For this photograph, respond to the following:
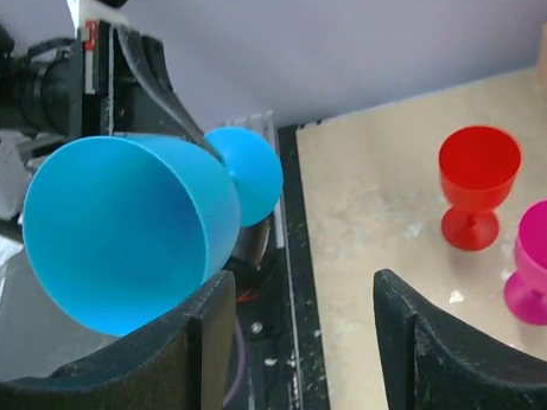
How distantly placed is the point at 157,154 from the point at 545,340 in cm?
52.0

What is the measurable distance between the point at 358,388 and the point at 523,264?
25.5 centimetres

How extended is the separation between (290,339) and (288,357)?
0.024 metres

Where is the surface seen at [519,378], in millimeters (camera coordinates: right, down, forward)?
(33, 24, 60)

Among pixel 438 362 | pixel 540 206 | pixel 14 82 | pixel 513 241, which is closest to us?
pixel 438 362

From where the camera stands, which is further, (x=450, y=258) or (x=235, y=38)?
(x=235, y=38)

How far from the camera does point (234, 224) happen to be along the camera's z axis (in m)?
0.212

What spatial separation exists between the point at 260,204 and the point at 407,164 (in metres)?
0.412

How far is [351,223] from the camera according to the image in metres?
0.675

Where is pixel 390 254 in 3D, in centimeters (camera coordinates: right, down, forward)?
(16.2, 6.8, 63.1)

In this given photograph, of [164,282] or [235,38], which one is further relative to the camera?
[235,38]

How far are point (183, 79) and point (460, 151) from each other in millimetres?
444

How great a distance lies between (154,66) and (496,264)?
46.6 centimetres

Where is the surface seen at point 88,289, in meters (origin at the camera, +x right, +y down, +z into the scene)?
(-0.083, 0.038, 0.214)

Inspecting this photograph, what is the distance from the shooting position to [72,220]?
21.5cm

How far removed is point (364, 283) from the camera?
2.042ft

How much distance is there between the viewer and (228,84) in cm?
76.3

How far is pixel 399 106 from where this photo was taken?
29.71 inches

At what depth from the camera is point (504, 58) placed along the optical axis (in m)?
0.739

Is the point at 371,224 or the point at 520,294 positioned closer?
the point at 520,294

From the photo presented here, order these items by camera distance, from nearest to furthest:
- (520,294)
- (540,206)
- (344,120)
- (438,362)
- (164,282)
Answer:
1. (438,362)
2. (164,282)
3. (540,206)
4. (520,294)
5. (344,120)

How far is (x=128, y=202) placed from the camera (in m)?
0.230

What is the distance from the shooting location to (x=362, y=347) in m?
0.581
